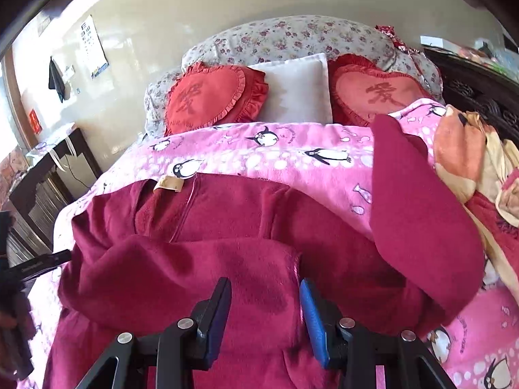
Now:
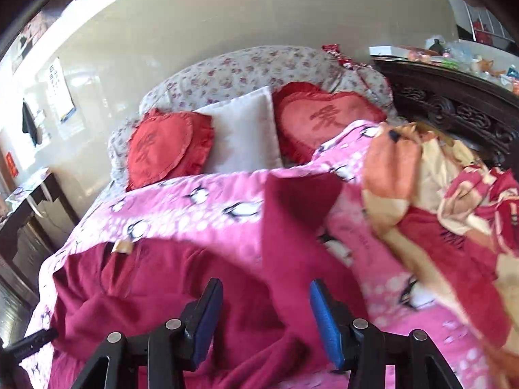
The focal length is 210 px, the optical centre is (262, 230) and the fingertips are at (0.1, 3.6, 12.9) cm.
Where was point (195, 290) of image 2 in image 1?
[279, 235]
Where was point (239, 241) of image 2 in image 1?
[329, 186]
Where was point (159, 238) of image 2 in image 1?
[222, 174]
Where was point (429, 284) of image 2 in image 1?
[497, 265]
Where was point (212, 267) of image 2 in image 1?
[303, 207]
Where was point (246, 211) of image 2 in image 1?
[334, 156]
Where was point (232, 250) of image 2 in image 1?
[322, 194]
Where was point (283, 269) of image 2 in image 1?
[406, 214]
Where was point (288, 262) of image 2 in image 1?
[412, 207]
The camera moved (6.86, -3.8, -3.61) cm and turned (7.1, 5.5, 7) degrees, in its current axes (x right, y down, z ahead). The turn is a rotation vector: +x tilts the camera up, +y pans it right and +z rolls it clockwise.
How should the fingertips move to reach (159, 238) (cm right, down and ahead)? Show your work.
In image 1: (222, 174)
Lens distortion: too large to triangulate
Estimated depth ~ 26.3 cm
Right of the camera ~ -14.2 cm
Down from the camera ~ 1.1 cm
Offset = (right, down, depth) - fingertips = (-14.2, 1.1, 26.3) - (0.1, 3.6, 12.9) = (-14.3, -2.5, 13.4) cm
Would closing now pinch that exact spot? no
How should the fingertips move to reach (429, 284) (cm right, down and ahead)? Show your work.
In image 1: (497, 265)
Lens distortion: too large to triangulate
Estimated depth ~ 17.2 cm
Right of the camera ~ 18.5 cm
Down from the camera ~ 6.0 cm
Offset = (right, down, depth) - fingertips = (18.5, 6.0, 17.2) - (0.1, 3.6, 12.9) = (18.4, 2.4, 4.3) cm
Would closing now pinch that exact spot? no
